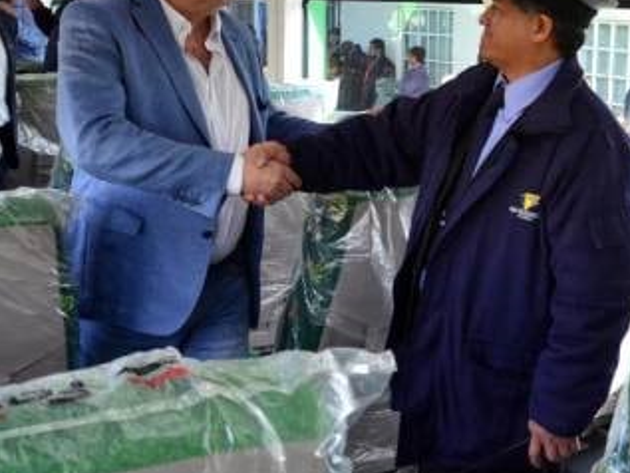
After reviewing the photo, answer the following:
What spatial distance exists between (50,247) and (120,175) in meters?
0.28

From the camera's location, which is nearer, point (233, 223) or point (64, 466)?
point (64, 466)

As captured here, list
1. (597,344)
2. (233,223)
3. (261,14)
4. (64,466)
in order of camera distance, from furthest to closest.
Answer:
(261,14) > (233,223) > (597,344) > (64,466)

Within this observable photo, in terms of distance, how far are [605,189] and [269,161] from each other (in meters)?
0.71

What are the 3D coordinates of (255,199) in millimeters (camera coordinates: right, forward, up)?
(-124, 2280, 77)

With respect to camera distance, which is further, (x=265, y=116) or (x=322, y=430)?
(x=265, y=116)

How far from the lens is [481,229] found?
214 cm

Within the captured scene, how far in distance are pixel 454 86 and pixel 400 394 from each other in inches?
27.1

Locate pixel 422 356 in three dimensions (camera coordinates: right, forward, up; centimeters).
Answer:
(23, 225, -26)

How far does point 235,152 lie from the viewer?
249 cm

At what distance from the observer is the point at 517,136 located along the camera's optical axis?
2.09 meters

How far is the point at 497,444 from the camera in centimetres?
220

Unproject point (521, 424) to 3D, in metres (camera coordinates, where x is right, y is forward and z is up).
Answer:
(0.43, 2.18, -0.39)

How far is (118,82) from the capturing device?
2354 millimetres

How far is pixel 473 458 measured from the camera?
87.3 inches

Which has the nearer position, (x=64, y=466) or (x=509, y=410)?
(x=64, y=466)

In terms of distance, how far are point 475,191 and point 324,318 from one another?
873 millimetres

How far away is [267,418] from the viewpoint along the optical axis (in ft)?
3.48

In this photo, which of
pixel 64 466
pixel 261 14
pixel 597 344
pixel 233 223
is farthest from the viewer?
pixel 261 14

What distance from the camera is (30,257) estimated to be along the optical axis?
2055mm

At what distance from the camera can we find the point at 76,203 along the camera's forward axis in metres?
2.47

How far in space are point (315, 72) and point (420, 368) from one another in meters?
4.42

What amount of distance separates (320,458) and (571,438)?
112cm
